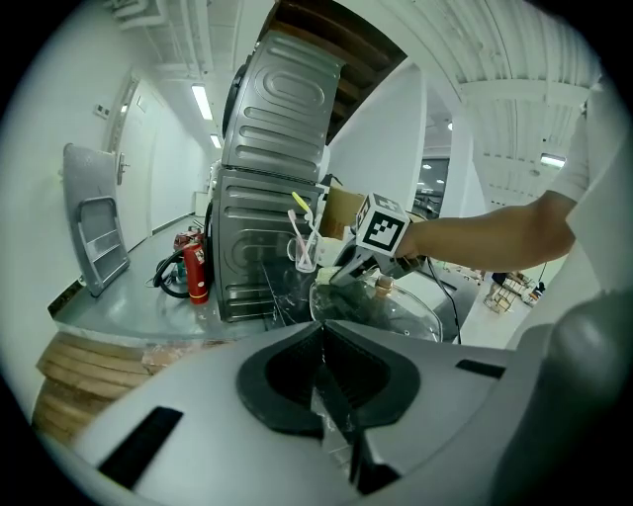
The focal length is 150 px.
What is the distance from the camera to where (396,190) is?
3.930ft

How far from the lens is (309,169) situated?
70.6cm

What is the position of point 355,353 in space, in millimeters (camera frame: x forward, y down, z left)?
(70, 56, -21)

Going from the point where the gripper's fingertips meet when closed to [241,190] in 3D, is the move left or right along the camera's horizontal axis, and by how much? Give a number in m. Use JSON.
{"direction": "left", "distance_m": 0.346}

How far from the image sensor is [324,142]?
69.0 centimetres

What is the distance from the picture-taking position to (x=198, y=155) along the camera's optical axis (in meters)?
3.088

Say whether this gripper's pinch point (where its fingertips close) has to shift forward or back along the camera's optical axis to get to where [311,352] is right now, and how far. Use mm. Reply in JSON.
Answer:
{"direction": "back", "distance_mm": 25}

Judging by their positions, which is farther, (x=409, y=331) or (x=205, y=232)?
(x=205, y=232)

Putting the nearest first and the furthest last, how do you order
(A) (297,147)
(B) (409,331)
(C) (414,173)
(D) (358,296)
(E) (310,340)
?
(E) (310,340), (B) (409,331), (D) (358,296), (A) (297,147), (C) (414,173)

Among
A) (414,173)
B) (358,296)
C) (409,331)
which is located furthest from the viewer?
(414,173)

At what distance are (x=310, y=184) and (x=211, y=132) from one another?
4.768 metres

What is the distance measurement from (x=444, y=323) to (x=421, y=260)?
0.656 ft

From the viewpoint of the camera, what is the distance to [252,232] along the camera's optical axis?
69.0cm

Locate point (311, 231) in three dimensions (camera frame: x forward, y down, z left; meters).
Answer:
(0.840, -0.106, 0.036)

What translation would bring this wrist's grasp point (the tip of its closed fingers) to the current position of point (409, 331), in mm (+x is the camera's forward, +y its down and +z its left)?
(138, 109, -176)

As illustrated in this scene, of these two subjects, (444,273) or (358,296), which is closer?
(358,296)

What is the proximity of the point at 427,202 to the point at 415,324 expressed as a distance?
5552 millimetres

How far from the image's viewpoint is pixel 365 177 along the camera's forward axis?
1.503m

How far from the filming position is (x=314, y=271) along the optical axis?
1.528 ft

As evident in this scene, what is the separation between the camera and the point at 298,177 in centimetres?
69.5

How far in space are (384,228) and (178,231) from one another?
11.336 ft

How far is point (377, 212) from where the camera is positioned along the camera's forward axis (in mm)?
205

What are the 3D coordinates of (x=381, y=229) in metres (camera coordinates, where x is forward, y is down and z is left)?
(0.213, -0.031, -0.096)

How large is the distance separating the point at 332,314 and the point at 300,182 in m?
0.657

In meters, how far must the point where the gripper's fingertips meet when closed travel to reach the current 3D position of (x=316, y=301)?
0.207

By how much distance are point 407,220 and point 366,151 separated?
1.716 metres

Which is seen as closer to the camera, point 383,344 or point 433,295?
point 383,344
